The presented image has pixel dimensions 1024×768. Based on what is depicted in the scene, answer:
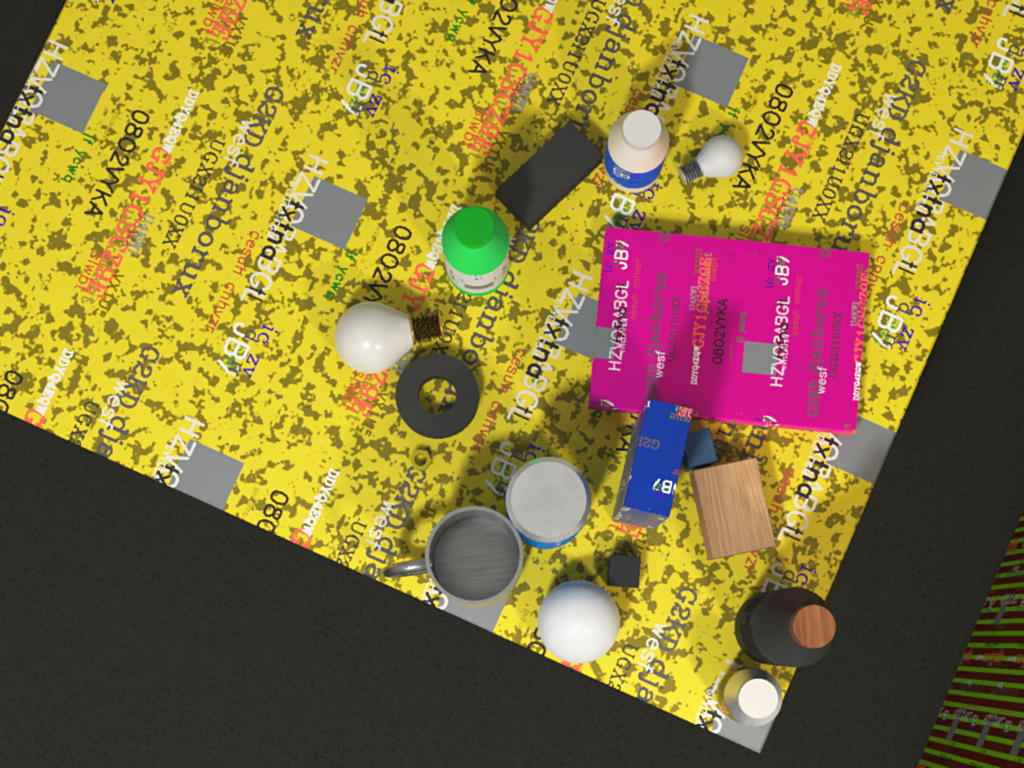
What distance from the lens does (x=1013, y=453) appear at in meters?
2.510

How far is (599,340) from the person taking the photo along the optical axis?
159.3 cm

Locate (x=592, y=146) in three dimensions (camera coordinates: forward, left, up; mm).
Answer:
(1609, -67, 199)

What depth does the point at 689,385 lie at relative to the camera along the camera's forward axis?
1.588 m

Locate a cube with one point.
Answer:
(624, 571)

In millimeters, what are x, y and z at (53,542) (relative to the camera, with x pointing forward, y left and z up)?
(2495, 594, -205)

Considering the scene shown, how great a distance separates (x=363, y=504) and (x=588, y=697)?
37.35 inches

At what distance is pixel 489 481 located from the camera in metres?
1.600

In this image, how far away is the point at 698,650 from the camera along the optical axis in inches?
62.28

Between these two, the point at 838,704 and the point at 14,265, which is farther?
the point at 838,704

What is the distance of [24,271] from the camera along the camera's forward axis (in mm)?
1623

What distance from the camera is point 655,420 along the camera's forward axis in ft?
4.710

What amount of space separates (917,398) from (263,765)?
0.970 m

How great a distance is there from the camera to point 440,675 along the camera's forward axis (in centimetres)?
247.3

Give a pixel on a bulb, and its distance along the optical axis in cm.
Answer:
[714,160], 160.2 cm

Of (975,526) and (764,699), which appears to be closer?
(764,699)

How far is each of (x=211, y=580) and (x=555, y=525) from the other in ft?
3.638

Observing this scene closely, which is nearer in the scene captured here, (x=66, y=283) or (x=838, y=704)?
(x=66, y=283)

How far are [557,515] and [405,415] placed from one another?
0.183 meters
